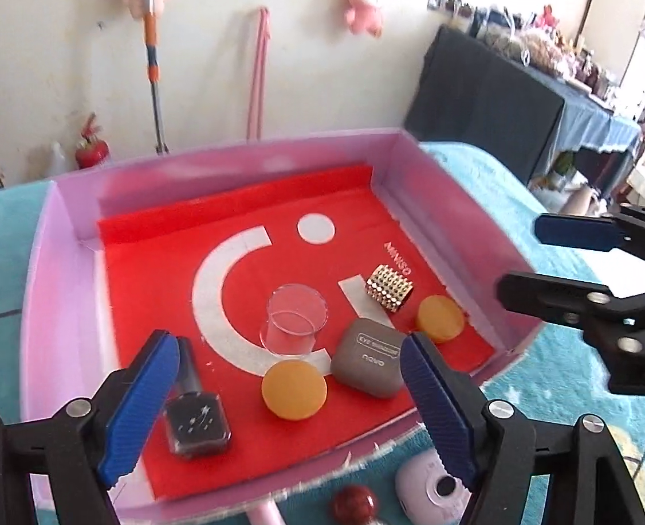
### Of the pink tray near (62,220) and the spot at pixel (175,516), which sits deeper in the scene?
the pink tray near (62,220)

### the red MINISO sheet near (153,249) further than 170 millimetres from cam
yes

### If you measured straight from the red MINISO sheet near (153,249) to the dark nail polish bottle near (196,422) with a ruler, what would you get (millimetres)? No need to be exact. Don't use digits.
one hundred forty-eight millimetres

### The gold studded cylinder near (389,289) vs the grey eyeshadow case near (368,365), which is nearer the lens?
the grey eyeshadow case

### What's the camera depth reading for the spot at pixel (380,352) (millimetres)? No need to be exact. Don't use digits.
two hundred eighteen millimetres

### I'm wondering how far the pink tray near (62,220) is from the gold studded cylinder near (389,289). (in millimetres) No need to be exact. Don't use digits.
two hundred forty-seven millimetres

